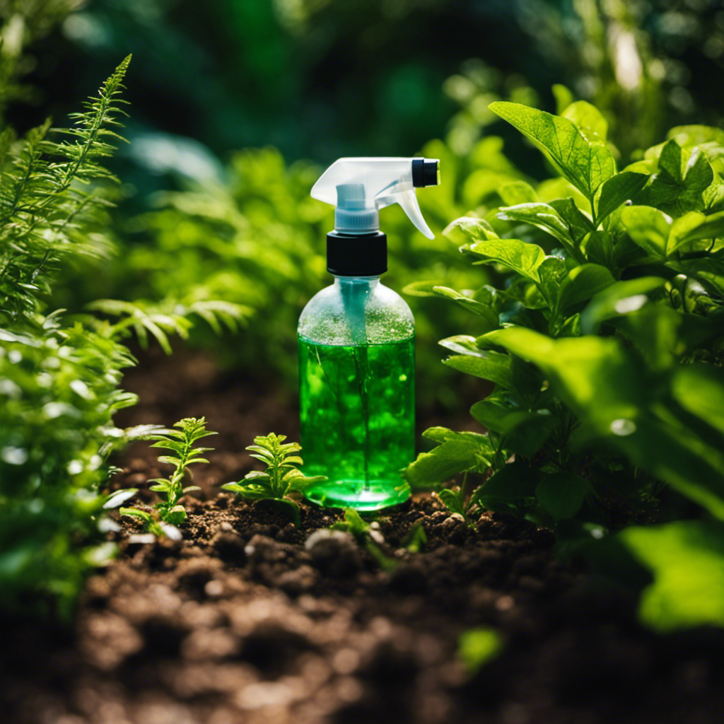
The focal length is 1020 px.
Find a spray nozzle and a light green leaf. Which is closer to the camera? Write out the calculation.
Spray nozzle: at (375, 189), depth ~ 59.7 cm
Light green leaf: at (563, 145), depth ~ 52.4 cm
Compare the depths: 52.4 < 59.7
Answer: light green leaf
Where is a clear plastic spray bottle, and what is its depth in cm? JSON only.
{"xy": [361, 340], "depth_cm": 60.8}
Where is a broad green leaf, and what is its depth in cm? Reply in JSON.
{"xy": [582, 372], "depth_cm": 43.1}
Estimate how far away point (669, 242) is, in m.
0.506
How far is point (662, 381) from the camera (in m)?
0.438
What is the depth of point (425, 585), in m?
0.496
